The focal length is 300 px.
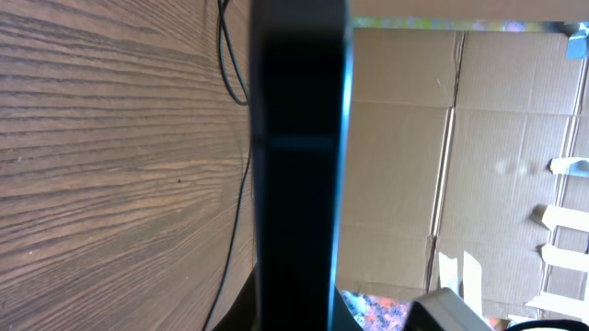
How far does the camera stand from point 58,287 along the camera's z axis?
0.195m

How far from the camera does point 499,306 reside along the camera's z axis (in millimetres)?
884

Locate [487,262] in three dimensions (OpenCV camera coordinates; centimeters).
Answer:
(57.2, 28.8, 88.1)

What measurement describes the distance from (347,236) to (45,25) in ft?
2.948

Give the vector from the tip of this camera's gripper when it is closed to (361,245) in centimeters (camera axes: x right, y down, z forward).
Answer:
(21.1, 22.2, 85.5)

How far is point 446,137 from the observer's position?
0.869m

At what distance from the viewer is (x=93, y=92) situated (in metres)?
0.207

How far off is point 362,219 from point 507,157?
0.449 m

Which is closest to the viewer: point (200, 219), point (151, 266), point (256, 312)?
point (256, 312)

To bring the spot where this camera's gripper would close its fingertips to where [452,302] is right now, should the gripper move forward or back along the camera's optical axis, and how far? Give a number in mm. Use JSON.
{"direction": "forward", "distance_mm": 61}

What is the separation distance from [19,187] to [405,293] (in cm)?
100.1

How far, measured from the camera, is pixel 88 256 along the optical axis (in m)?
0.216

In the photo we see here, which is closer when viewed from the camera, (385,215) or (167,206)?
(167,206)

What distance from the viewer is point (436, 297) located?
15.8 cm

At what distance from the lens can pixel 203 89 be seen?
0.353m

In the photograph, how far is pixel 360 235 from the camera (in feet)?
3.110

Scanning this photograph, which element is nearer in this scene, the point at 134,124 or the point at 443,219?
the point at 134,124

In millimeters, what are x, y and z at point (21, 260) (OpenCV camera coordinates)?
(-159, 55, 172)

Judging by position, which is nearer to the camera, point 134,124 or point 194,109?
point 134,124

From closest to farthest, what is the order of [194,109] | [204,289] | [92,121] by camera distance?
[92,121], [194,109], [204,289]

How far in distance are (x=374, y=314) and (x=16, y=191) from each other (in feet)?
3.319

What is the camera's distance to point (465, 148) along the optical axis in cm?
86.2

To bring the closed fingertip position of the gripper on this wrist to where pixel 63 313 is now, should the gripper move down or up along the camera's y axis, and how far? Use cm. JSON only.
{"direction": "down", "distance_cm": 6.6}

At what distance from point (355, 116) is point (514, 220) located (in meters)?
0.549

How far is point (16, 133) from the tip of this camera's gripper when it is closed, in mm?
174

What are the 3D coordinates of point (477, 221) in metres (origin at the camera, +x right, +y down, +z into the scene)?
(0.537, 0.164, 0.876)

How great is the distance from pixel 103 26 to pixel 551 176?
1057mm
